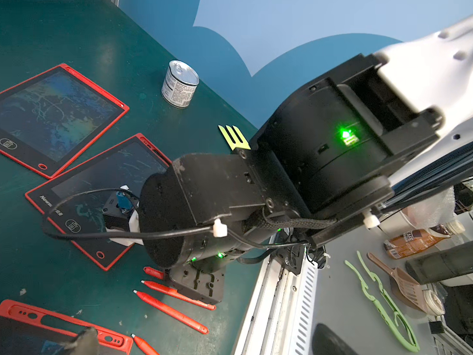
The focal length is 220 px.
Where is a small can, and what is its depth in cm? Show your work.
Location: (180, 84)
Opposite edges: (170, 103), (187, 65)
Size in pixels = √((187 - 170)² + (103 - 65)²) = 42 px
True size ≈ 9.0 cm
Distance from the camera = focal length × true size / size in pixels = 220 × 9.0 / 42 = 47.1 cm
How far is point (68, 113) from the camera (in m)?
0.371
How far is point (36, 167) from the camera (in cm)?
30.5
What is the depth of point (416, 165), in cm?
12.9
